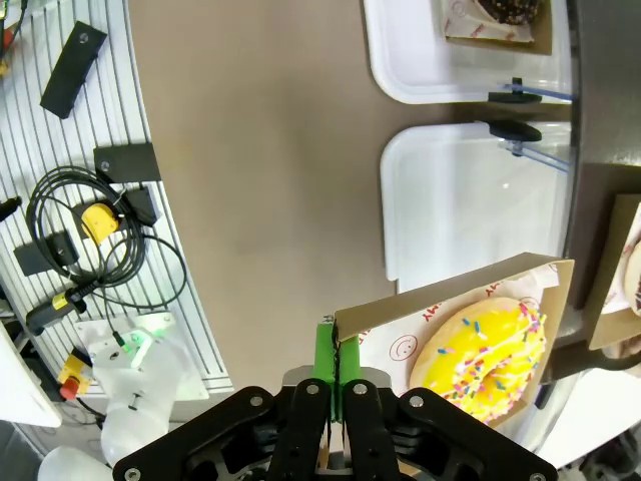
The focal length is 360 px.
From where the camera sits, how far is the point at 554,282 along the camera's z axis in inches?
6.80

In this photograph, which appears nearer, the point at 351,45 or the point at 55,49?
the point at 351,45

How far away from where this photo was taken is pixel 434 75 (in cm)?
34.3

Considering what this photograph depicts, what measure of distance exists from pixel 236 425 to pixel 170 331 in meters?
0.628

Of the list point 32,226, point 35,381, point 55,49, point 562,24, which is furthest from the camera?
point 35,381

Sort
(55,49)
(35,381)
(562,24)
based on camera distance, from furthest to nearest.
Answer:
(35,381), (55,49), (562,24)

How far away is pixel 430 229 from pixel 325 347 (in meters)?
0.335

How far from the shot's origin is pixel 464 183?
0.410 metres

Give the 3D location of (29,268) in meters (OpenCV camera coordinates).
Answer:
(-0.565, 0.033, 0.538)

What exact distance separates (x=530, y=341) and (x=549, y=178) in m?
0.345

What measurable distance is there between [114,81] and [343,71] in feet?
1.159

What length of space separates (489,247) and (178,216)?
0.399 m

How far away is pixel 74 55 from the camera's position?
39.8 centimetres

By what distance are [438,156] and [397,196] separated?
0.067 metres

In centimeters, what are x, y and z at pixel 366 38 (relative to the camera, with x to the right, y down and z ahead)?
(4.6, -22.1, 33.2)

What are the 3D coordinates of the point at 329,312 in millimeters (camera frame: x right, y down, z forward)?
(10, 83, 485)

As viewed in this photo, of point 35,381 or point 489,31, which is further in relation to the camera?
point 35,381

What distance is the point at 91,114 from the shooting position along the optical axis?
1.506 ft

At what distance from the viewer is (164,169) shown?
1.235ft

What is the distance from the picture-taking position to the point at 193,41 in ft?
1.039

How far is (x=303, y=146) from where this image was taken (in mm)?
382

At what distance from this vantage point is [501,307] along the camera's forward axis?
16.5 centimetres

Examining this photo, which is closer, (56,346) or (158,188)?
(158,188)
